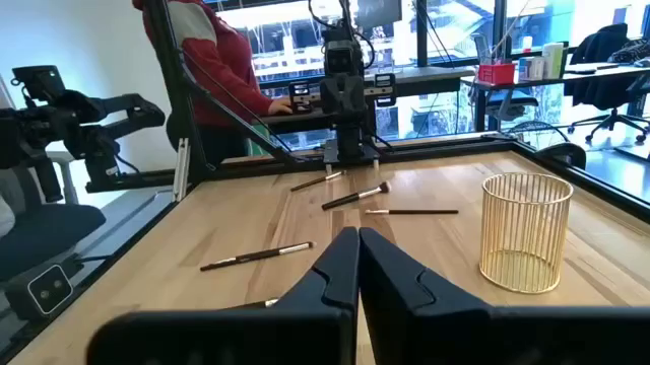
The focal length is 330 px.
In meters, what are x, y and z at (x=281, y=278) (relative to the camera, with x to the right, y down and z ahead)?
(-0.060, 0.116, 0.399)

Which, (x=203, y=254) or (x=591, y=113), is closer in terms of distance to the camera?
(x=203, y=254)

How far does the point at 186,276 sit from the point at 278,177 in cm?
35.2

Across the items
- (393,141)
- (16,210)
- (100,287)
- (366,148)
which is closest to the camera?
(100,287)

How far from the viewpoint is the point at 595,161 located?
283.0cm

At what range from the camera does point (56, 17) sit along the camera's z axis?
2464 millimetres

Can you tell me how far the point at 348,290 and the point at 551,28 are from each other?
163.86 inches

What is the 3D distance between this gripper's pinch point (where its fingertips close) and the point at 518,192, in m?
0.31

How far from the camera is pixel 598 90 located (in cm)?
301.6

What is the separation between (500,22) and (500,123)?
114.7 centimetres

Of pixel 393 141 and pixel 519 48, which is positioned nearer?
pixel 393 141

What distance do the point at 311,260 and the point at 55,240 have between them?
141.5cm

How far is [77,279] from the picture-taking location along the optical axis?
41.7cm

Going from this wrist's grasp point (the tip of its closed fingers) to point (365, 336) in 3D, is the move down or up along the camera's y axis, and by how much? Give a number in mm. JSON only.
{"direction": "down", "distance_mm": 123}

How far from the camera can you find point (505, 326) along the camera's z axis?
3.5cm

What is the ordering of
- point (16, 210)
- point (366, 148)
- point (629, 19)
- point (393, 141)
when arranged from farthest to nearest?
1. point (629, 19)
2. point (16, 210)
3. point (393, 141)
4. point (366, 148)

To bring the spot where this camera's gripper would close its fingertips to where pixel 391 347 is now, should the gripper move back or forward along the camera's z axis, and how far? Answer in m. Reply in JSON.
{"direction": "back", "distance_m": 0.038}

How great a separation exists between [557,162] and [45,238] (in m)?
1.74

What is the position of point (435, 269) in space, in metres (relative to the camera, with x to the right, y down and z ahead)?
(0.121, 0.101, 0.384)

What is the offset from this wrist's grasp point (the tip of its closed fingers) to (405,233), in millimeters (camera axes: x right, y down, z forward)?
(94, 53, 353)

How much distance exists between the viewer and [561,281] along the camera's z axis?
33.9 centimetres

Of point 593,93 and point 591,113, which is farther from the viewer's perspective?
point 591,113

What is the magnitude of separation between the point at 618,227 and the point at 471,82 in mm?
2250

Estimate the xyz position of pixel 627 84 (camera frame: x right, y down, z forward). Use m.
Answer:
(2.703, -0.897, 2.990)

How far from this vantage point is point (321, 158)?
0.77 m

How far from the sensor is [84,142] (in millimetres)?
704

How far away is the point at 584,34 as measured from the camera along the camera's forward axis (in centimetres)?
321.3
